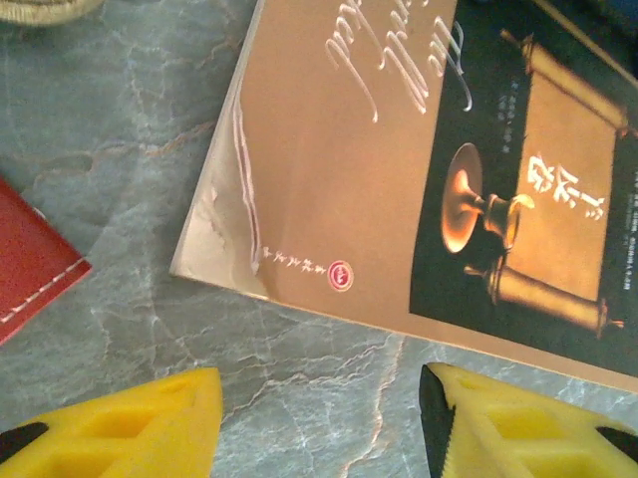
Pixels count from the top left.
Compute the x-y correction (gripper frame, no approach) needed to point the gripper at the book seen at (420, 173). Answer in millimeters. right: 31mm / up: 37mm
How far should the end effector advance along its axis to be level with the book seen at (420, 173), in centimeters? approx. 5.1cm
